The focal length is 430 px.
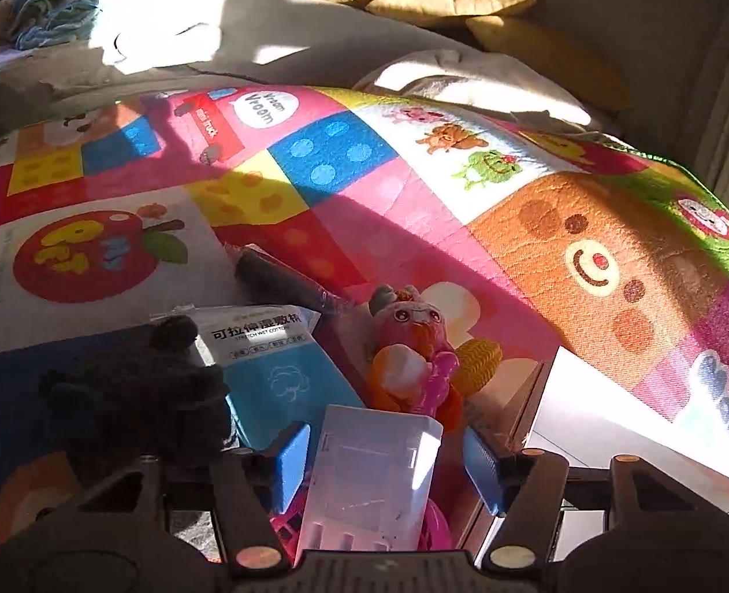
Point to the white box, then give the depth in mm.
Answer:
(592, 411), 233 mm

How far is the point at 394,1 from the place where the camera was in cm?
88.4

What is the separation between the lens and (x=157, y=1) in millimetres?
1155

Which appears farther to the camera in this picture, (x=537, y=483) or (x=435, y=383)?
(x=435, y=383)

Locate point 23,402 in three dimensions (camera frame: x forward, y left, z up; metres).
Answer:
(0.168, 0.179, -0.050)

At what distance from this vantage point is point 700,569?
38 millimetres

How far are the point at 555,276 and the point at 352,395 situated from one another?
0.704 feet

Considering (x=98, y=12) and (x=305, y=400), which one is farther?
(x=98, y=12)

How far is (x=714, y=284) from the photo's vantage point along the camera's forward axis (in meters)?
0.308

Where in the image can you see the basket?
(438, 529)

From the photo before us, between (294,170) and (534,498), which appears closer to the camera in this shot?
(534,498)

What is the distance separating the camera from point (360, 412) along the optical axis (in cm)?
16.7

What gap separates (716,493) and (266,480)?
295mm

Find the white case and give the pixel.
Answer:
(375, 488)

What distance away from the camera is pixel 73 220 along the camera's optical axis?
303 millimetres

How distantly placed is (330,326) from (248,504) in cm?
22.0

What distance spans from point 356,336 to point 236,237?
0.133m

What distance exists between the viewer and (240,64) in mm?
1121

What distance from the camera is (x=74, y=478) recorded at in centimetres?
15.3

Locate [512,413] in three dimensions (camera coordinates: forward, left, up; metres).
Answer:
(0.229, -0.084, -0.066)
